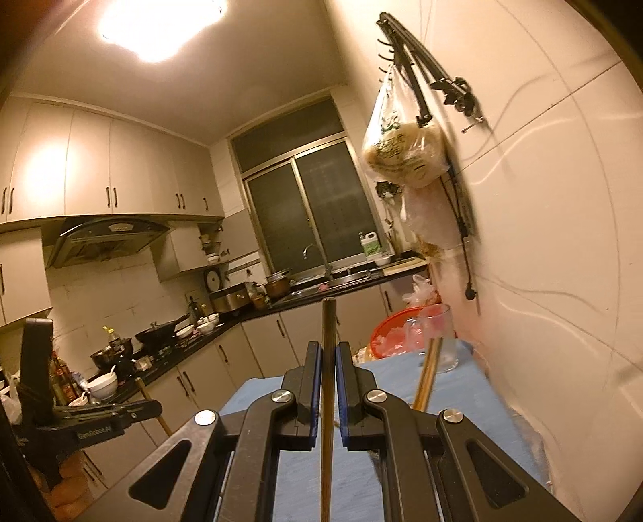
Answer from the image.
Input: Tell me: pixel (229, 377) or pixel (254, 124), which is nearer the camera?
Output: pixel (229, 377)
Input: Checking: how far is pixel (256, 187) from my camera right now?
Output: 2.28 m
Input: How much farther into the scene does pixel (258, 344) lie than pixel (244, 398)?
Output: 1.19 m
